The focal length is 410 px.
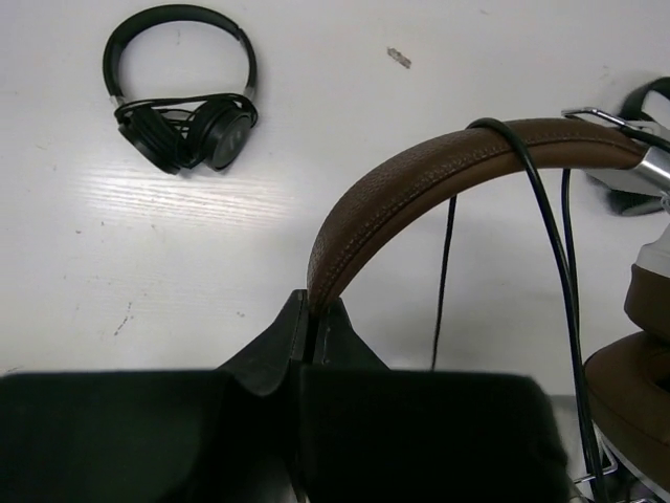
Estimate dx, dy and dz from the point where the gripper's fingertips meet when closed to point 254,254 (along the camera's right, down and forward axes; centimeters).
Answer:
(-8.2, -1.8, 30.4)

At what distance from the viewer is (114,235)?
16.99 inches

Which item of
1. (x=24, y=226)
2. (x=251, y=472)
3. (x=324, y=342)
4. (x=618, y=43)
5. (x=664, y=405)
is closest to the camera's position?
(x=251, y=472)

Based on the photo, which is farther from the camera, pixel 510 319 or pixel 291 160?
pixel 510 319

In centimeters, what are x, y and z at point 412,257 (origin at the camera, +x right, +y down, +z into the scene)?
(9.1, 0.2, 47.9)

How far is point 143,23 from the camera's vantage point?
0.410 metres

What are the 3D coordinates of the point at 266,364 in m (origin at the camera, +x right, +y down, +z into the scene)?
(-0.014, 0.022, 0.083)

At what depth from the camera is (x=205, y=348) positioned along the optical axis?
454 mm

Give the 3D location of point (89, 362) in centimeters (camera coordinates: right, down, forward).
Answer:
(-26.4, 11.5, 43.8)

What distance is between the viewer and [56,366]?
43.4cm

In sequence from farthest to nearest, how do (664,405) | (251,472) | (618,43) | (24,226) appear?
(618,43), (24,226), (664,405), (251,472)

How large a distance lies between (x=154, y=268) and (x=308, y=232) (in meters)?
0.170

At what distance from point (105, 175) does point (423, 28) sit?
0.382 m

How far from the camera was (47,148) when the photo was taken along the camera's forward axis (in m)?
0.416

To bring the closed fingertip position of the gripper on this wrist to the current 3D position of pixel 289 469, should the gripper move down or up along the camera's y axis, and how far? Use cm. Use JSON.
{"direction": "down", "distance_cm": 2.2}

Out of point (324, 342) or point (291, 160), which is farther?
point (291, 160)

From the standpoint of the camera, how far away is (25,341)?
427mm

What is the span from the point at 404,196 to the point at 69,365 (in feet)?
1.528

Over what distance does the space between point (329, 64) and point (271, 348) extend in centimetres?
42.5

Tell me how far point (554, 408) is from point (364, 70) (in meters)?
0.475

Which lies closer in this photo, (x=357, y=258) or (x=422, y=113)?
(x=357, y=258)

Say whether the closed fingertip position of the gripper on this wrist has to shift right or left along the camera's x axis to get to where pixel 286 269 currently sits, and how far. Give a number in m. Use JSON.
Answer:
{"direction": "left", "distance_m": 0.048}

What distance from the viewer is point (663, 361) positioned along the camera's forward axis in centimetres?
14.9

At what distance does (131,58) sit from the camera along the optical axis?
42.0cm

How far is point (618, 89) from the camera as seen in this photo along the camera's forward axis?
0.499m

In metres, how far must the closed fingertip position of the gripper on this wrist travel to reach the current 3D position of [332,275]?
0.036

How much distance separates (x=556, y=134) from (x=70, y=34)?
485 mm
